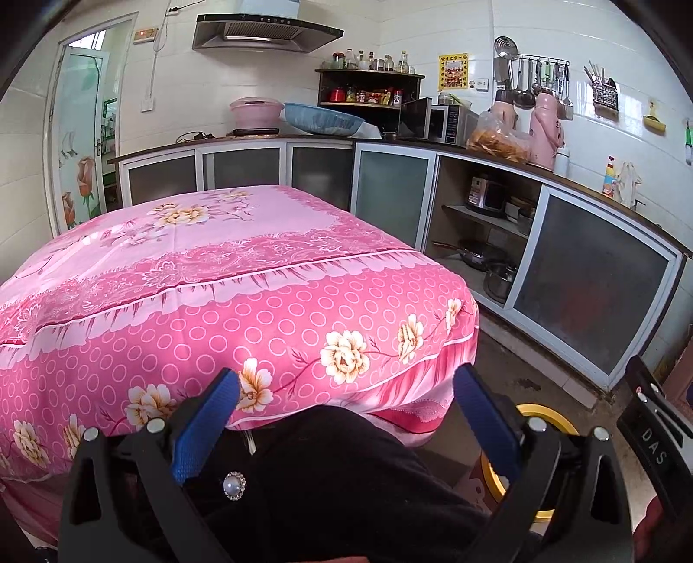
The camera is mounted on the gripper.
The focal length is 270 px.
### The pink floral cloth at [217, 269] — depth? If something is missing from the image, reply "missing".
about 285 mm

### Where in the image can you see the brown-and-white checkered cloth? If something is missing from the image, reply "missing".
missing

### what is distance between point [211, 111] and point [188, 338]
about 1910 mm

